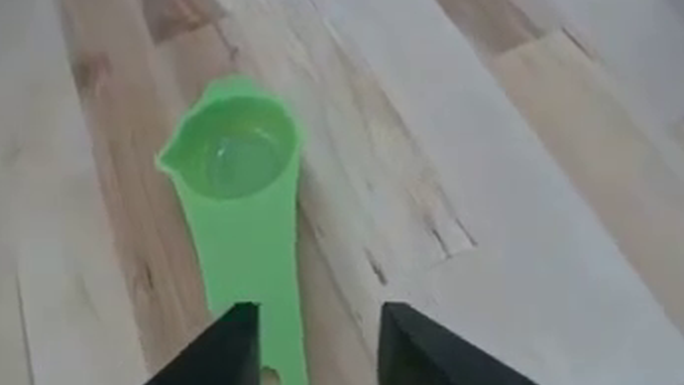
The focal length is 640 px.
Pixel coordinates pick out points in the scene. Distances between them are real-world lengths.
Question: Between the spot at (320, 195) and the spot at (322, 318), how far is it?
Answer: 5.3 centimetres

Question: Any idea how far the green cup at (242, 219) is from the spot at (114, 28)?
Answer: 15.2 centimetres

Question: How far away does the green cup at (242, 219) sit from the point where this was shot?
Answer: 23.7 centimetres

